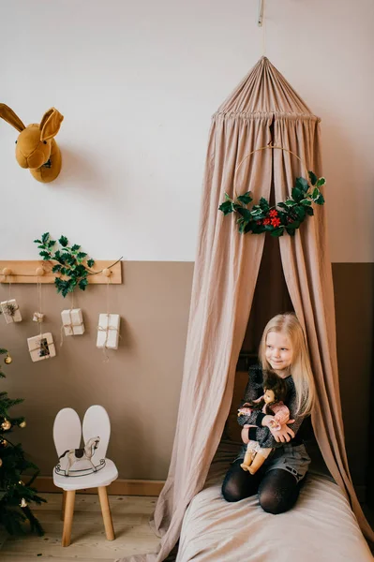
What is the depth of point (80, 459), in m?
2.551
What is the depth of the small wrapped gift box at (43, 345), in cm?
287.3
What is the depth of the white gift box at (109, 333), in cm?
282.6
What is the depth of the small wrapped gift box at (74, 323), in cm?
285.4
